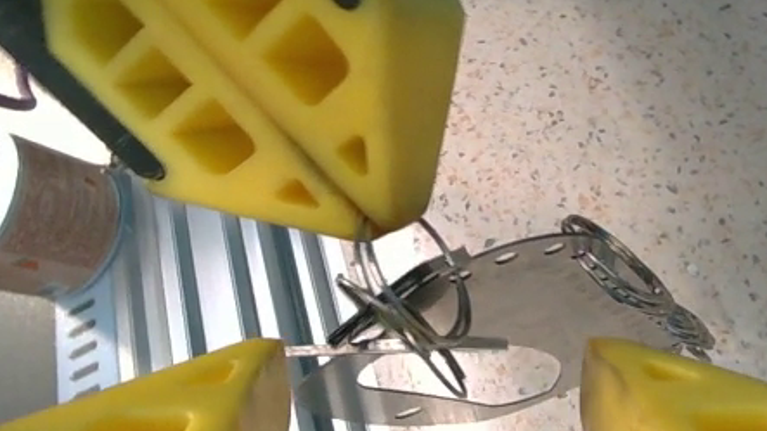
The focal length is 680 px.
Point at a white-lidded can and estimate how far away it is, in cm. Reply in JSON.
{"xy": [16, 208], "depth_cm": 29.6}
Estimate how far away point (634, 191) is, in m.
0.255
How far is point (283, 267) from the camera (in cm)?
30.7
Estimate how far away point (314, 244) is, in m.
0.305
